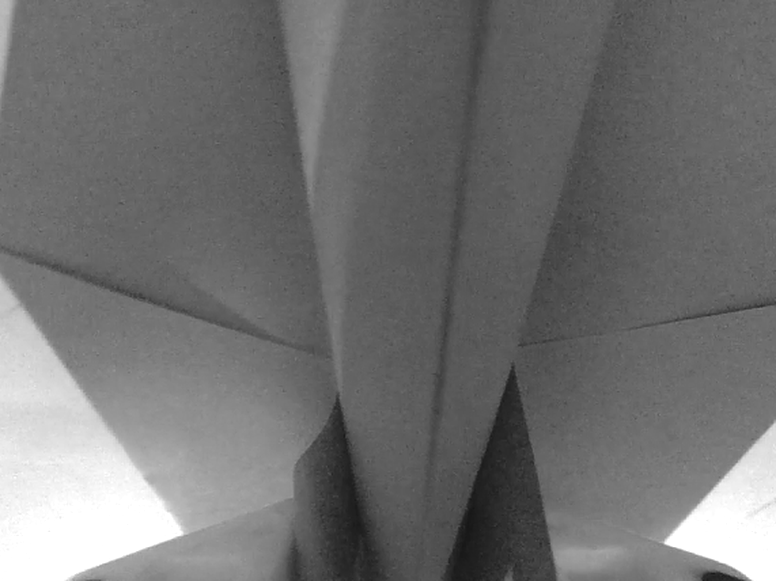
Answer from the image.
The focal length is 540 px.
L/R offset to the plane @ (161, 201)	left 3.8 cm
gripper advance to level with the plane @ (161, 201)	1.3 cm
